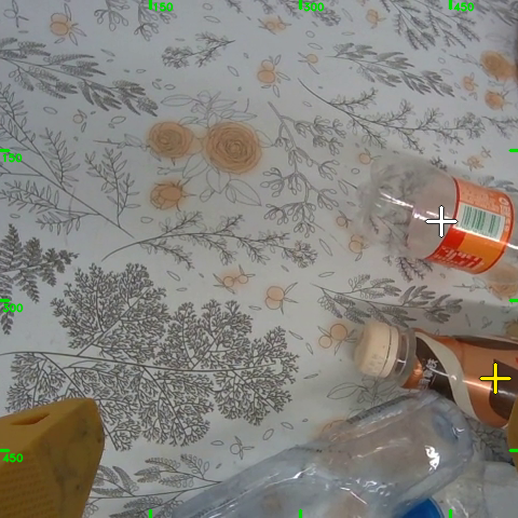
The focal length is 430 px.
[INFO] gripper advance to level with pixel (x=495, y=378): 121 mm
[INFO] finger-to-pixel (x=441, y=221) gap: 193 mm
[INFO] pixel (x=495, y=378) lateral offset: Right: 111 mm
